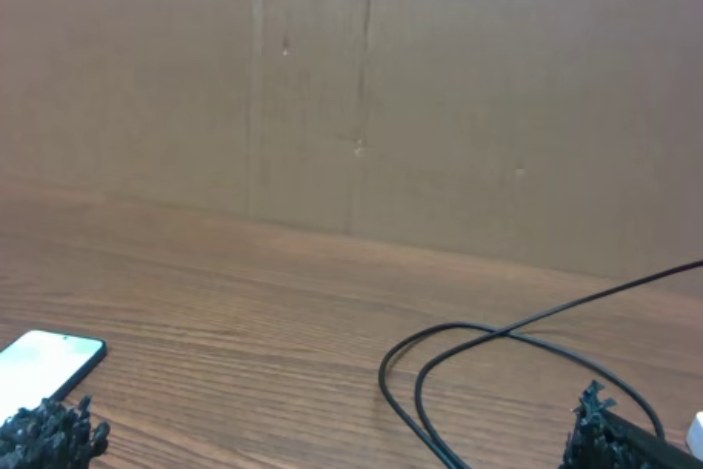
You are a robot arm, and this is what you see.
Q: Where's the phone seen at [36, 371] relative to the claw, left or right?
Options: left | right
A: left
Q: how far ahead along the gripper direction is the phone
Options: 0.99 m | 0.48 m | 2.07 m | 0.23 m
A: 0.23 m
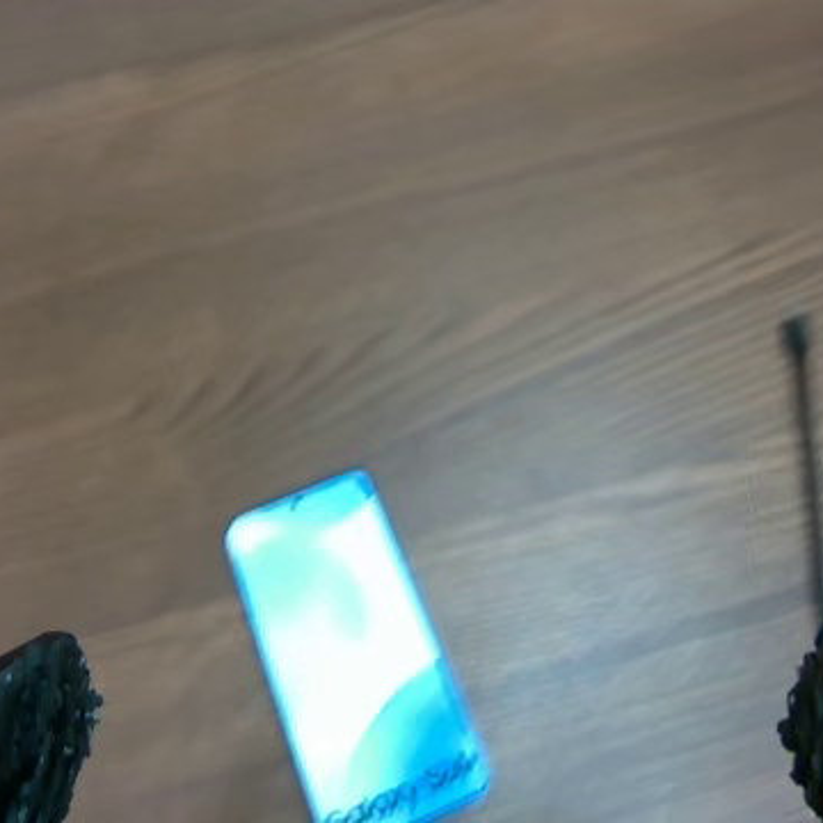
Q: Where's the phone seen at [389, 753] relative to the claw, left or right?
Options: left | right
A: left
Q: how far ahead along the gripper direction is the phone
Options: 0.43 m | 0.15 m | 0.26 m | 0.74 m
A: 0.15 m
